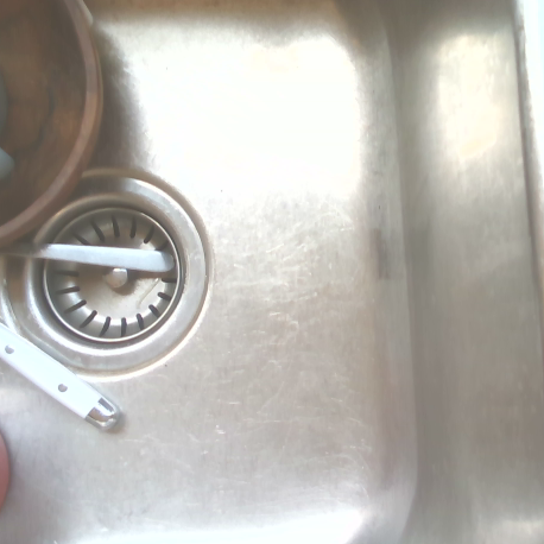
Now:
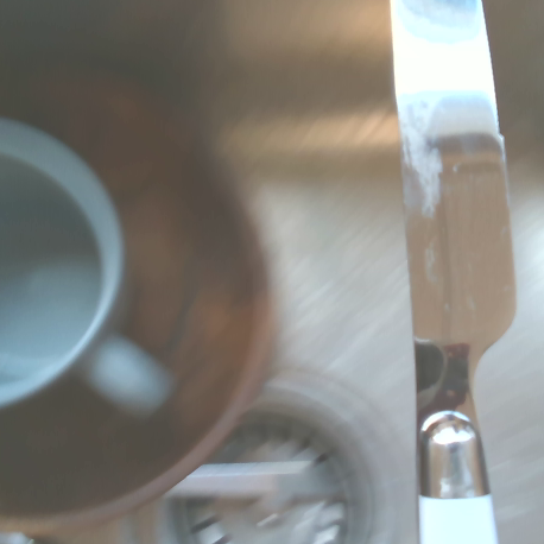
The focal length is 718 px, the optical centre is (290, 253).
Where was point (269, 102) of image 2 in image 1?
out of view
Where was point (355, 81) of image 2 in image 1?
out of view
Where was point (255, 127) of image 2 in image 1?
out of view
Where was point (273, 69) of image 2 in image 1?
out of view
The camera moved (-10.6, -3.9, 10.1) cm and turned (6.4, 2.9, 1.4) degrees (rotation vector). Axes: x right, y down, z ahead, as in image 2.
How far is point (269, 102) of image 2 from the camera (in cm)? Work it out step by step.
In image 1: out of view, so can't triangulate
Depth by eye ≈ 30.3 cm
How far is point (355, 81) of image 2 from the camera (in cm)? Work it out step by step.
In image 1: out of view, so can't triangulate
Depth by eye ≈ 29.5 cm
